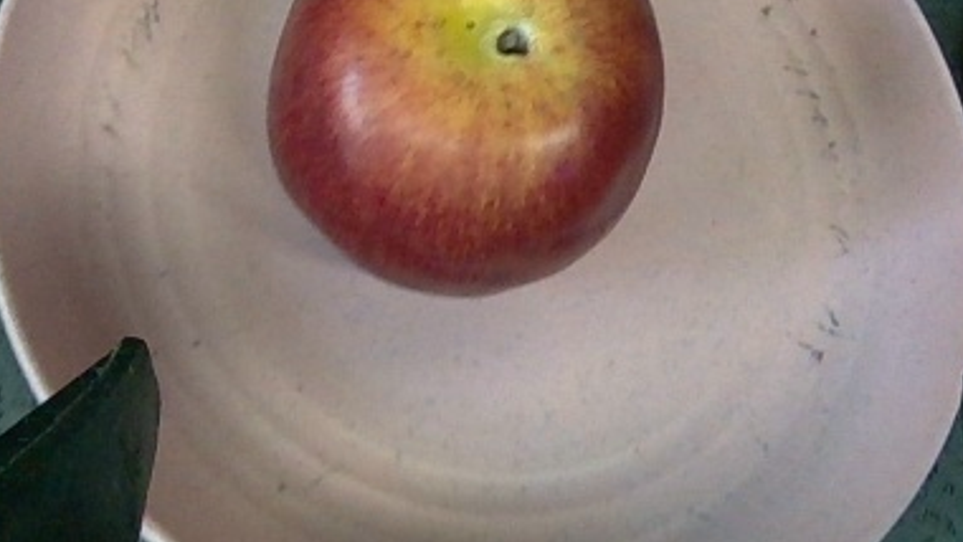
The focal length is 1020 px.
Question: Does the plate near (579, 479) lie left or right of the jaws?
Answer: right

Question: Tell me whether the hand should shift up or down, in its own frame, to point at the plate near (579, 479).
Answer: down

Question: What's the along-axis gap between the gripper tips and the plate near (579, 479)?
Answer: 77 millimeters

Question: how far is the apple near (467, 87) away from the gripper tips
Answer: 79 millimeters

